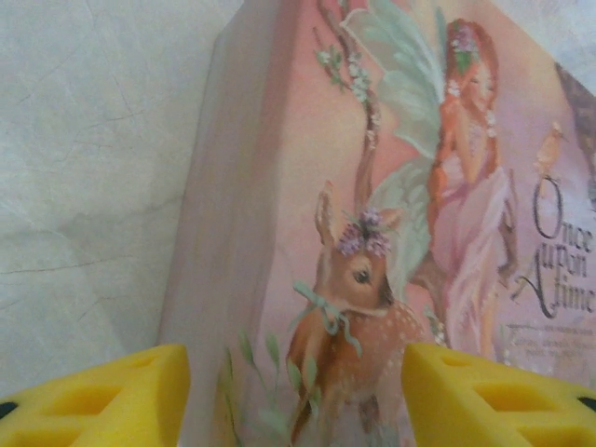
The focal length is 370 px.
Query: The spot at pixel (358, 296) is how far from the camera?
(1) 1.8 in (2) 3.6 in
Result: 2
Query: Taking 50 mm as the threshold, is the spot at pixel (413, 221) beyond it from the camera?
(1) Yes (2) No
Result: 1
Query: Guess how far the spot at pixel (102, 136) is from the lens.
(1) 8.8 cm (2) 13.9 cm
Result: 2
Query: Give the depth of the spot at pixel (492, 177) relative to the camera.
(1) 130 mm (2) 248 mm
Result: 1
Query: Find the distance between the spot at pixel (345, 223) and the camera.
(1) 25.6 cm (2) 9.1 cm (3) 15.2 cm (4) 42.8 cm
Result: 2
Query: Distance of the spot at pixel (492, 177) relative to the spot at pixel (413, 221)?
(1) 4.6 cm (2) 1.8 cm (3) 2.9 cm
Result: 1
